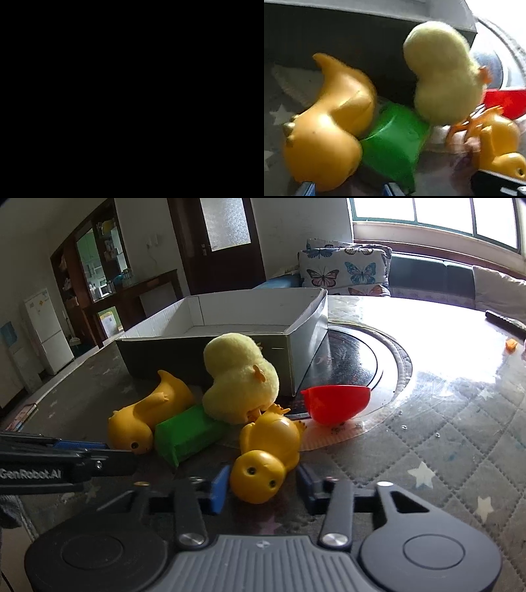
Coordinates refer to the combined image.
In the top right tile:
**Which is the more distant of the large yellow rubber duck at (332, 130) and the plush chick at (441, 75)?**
plush chick

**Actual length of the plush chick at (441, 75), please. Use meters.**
0.077

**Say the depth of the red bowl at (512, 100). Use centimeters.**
24.6

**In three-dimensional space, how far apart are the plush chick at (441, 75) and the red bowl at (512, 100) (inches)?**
3.3

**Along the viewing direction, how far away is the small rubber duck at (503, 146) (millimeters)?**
205

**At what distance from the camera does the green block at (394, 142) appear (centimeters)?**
20.0

